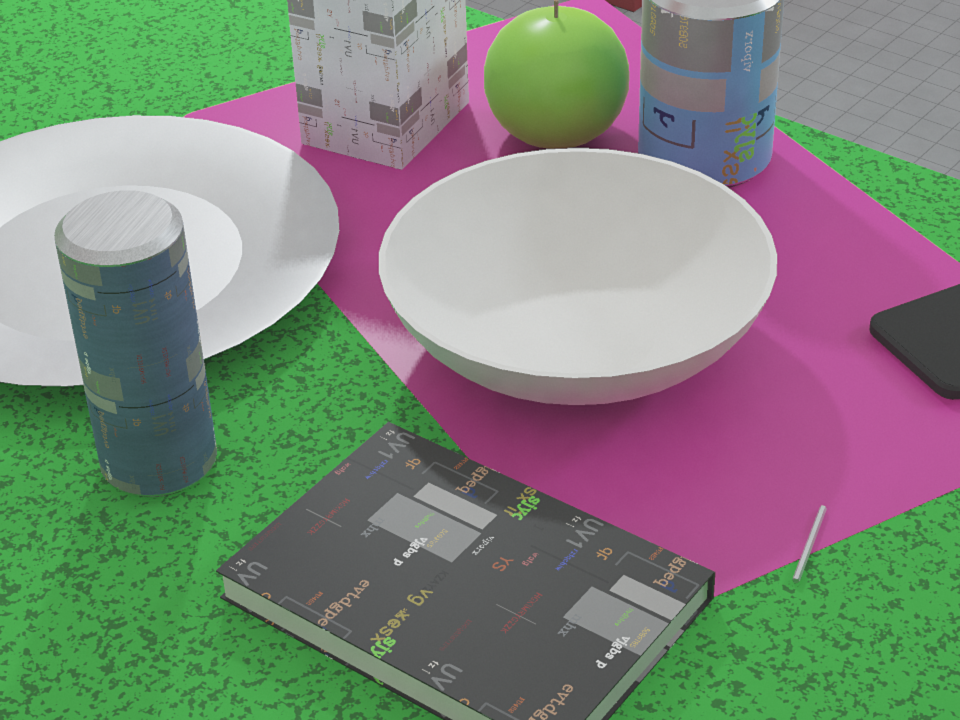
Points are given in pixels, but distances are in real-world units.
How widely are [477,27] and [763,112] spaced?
0.798 feet

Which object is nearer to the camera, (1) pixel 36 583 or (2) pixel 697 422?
(1) pixel 36 583

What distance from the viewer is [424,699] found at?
75.0cm

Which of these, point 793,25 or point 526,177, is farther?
point 793,25

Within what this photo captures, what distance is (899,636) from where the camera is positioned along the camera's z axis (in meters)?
0.775

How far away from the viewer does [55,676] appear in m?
0.771

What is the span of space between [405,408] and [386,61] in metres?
0.221

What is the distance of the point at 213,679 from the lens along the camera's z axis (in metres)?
0.767

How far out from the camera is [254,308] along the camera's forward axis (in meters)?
0.941

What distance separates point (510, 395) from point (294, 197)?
0.214m

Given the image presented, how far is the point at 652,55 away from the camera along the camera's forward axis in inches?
39.48

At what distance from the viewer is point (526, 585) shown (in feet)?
2.562

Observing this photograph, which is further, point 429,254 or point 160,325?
point 429,254

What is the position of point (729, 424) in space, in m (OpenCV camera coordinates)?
(0.115, 0.030, 0.882)

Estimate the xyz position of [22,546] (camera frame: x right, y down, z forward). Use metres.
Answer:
(-0.199, 0.081, 0.831)

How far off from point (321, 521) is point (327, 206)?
24.2cm

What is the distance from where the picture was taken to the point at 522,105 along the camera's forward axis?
3.391ft
